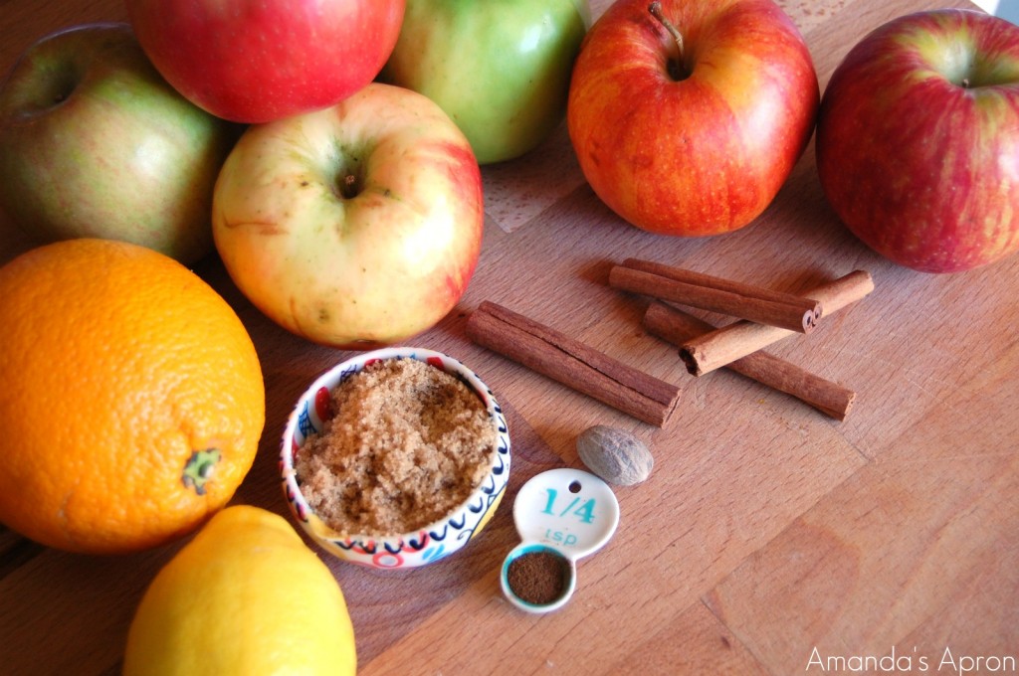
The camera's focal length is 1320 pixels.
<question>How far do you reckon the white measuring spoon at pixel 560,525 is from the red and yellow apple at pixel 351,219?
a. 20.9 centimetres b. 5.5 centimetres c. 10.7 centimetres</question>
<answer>c</answer>
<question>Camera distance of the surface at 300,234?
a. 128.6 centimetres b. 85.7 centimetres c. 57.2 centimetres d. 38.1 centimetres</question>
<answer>d</answer>
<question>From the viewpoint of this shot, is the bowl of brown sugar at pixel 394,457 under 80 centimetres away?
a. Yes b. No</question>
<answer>a</answer>
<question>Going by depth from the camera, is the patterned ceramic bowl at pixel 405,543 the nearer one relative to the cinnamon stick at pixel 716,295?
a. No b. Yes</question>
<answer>b</answer>
